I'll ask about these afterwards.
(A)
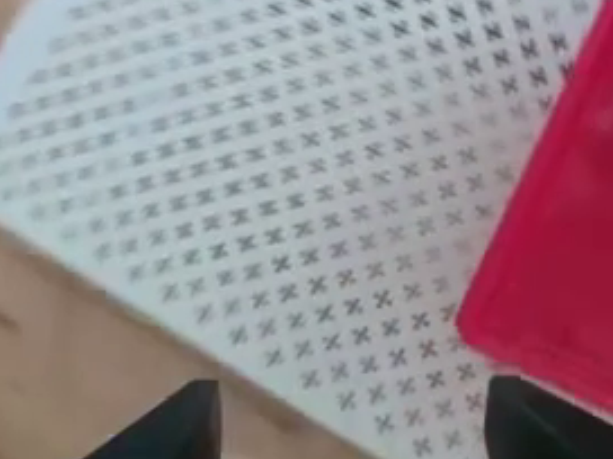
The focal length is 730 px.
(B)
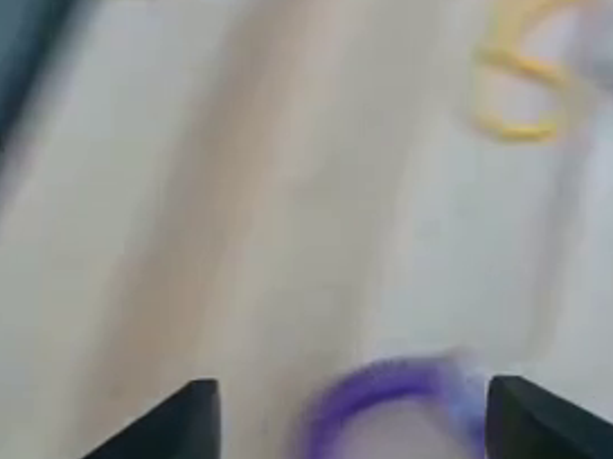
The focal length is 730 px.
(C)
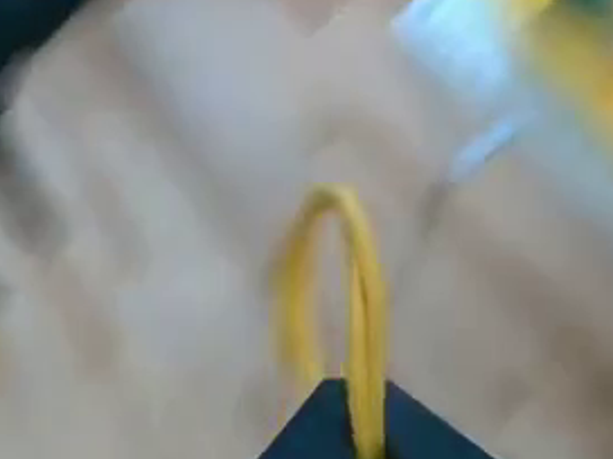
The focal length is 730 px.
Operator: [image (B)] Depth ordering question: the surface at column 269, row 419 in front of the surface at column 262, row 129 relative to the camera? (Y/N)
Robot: Y
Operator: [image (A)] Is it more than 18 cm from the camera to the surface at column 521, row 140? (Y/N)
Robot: Y
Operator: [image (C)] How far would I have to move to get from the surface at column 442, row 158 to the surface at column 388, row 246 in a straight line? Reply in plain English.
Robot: The vector from the surface at column 442, row 158 to the surface at column 388, row 246 has a length of 6.7 cm.
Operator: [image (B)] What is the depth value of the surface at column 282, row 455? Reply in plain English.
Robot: Seen from the camera, the surface at column 282, row 455 lies at a depth of 18.7 cm.
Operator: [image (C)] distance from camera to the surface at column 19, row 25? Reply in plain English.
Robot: As far as I can tell, the surface at column 19, row 25 is 31.1 cm from the camera.
